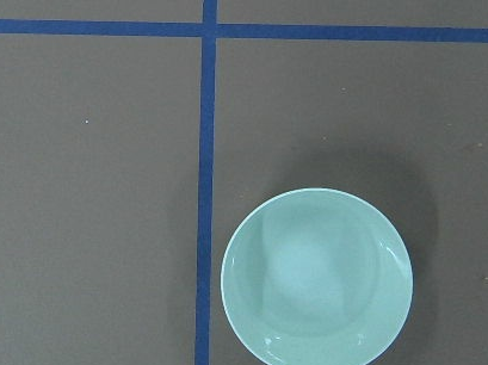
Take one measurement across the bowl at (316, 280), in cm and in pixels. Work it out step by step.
Actual size: about 12.4 cm
Edges: (221, 283), (412, 283)
Apparent size = 412 - 221 = 191 px
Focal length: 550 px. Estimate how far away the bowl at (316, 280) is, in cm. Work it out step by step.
Distance = focal length * actual size / apparent size = 550 * 12.4 / 191 = 35.7 cm
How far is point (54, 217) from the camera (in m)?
0.394
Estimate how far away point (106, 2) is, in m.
0.390
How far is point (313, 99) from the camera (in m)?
0.388
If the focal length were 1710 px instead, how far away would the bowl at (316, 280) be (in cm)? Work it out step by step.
Distance = focal length * actual size / apparent size = 1710 * 12.4 / 191 = 111.0 cm
